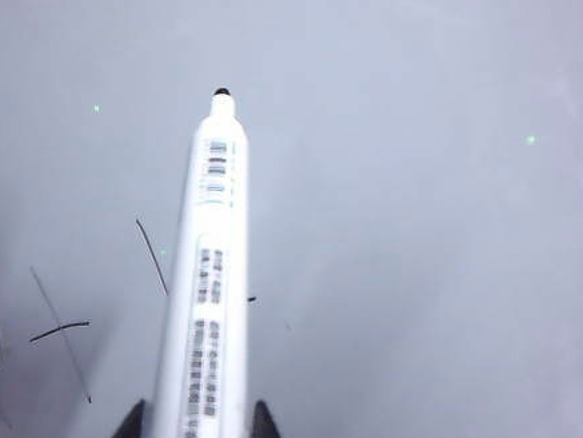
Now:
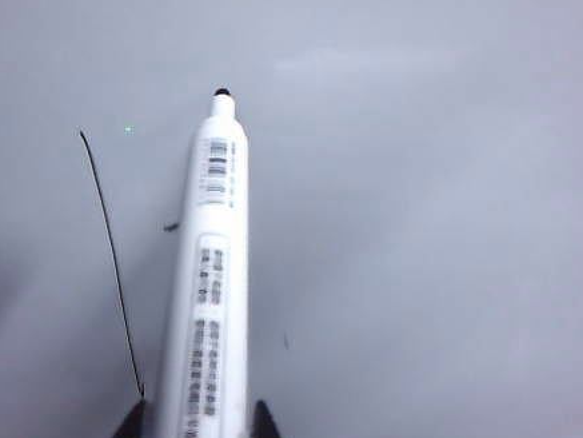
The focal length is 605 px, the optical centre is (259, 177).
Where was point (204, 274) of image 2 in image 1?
moved
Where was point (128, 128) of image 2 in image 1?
[164, 212]
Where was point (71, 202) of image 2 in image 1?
[135, 271]
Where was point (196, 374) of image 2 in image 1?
moved
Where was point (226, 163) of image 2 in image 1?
moved
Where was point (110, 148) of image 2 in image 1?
[155, 228]
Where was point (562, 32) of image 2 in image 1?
[371, 108]
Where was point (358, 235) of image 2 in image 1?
[308, 243]
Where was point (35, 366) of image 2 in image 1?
[125, 408]
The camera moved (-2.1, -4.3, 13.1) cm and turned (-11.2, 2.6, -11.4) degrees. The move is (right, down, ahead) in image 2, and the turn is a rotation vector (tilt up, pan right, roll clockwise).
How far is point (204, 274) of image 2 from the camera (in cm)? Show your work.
In image 1: it moved, so can't triangulate
Depth by eye ≈ 11.0 cm
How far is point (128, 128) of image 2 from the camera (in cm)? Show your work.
In image 1: (164, 212)
Lens distortion: small
Without the rotation = (164, 212) rotated by (11.2, -2.6, 11.4) degrees = (141, 71)
Shift in y = 71 - 128 = -57 px
Pixels from centre = 71 - 177 = -106 px
Depth = (focal length × move down - pixels from centre × move ahead) / shift = (605 × (-4.3) - (-106) × 13.1) / (-57) = (-2601.5 - (-1388.6)) / (-57) = -1212.9 / (-57) = 21.3 cm
